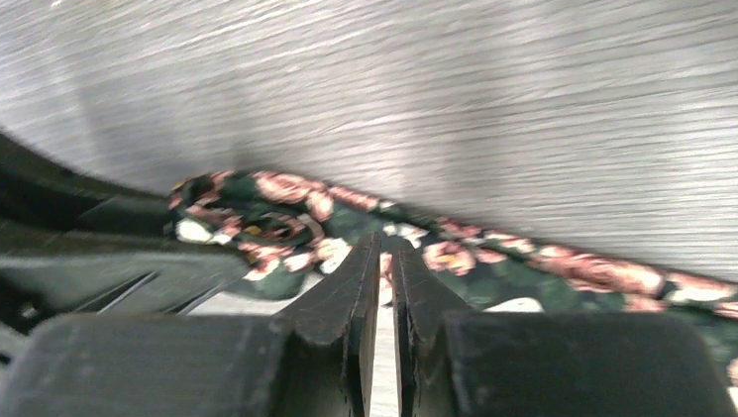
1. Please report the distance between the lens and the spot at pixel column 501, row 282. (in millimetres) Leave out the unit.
161
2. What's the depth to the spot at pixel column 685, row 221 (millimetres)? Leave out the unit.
140
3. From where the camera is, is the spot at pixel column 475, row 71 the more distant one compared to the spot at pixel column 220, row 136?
No.
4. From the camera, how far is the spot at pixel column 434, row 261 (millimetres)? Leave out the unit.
171
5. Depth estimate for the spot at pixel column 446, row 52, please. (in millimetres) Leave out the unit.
157
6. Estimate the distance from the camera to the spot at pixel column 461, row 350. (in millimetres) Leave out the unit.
34
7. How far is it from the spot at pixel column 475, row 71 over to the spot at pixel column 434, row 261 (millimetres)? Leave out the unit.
75
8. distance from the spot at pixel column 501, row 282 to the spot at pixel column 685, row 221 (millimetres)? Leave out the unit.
66
